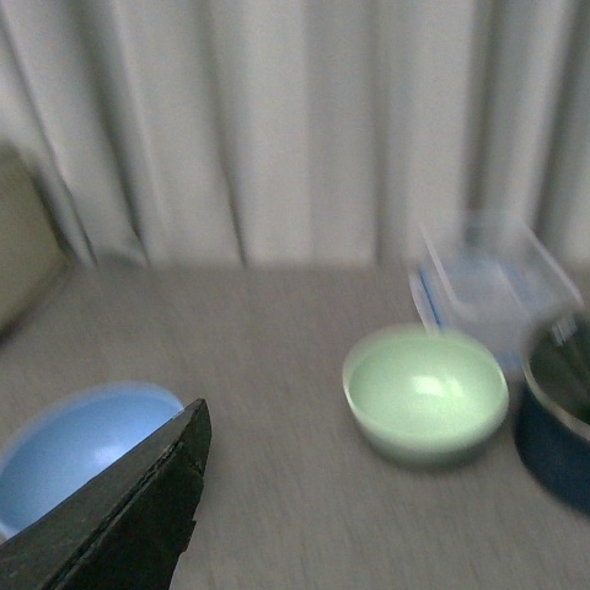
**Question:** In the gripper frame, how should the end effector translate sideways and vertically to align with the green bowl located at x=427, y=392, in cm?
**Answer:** The gripper should go 4.9 centimeters to the right and 22.7 centimeters down.

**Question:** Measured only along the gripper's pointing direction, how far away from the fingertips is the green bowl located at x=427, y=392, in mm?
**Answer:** Still 271 millimeters.

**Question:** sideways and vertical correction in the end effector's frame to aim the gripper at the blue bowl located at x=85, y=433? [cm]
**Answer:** To center the blue bowl located at x=85, y=433 on the tool axis, the gripper moves 24.2 centimeters to the left and 23.0 centimeters down.

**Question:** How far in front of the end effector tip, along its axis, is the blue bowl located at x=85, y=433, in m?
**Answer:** Approximately 0.220 meters.

